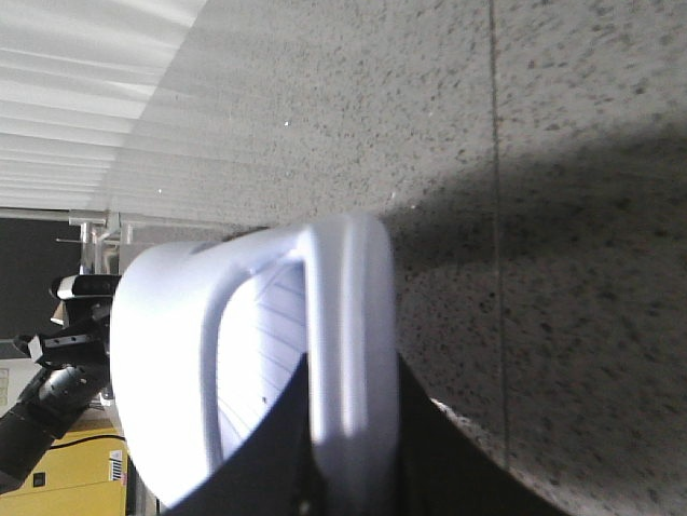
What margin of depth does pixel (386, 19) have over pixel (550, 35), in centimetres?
Estimated 9cm.
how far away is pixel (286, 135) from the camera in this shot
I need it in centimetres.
39cm from the camera.
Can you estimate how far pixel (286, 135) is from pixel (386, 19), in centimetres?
Somewhere around 13cm.
